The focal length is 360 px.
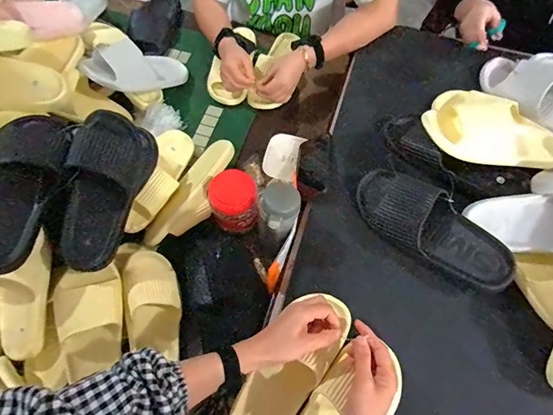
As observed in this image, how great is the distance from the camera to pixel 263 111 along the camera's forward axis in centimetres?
90.5

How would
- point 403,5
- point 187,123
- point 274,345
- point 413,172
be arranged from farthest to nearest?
1. point 403,5
2. point 187,123
3. point 413,172
4. point 274,345

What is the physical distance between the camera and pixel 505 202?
23.84 inches

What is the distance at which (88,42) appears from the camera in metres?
0.803

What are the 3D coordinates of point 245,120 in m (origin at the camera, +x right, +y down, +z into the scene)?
(-0.078, -0.216, 0.891)

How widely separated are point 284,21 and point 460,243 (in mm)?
720

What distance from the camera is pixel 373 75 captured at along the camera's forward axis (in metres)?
0.803

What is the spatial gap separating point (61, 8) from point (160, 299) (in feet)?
2.037

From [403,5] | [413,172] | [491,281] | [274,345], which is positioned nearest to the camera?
[274,345]

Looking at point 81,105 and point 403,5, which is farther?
point 403,5

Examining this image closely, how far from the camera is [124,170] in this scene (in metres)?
0.618

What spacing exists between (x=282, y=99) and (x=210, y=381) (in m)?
0.648

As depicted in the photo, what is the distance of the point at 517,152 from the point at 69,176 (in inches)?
29.36

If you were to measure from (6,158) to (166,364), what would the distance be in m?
0.406

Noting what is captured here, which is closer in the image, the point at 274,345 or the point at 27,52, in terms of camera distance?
the point at 274,345

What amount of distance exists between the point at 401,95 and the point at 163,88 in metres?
0.547

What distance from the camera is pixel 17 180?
541 millimetres

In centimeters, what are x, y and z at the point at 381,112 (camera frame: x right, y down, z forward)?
(21.8, -19.6, 73.9)

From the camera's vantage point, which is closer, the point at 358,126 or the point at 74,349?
the point at 74,349

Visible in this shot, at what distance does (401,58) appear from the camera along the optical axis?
82.6 cm

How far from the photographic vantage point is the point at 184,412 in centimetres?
38.9

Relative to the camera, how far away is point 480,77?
77.4 cm

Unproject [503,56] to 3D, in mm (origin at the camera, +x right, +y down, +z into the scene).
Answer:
(491, -326, 774)
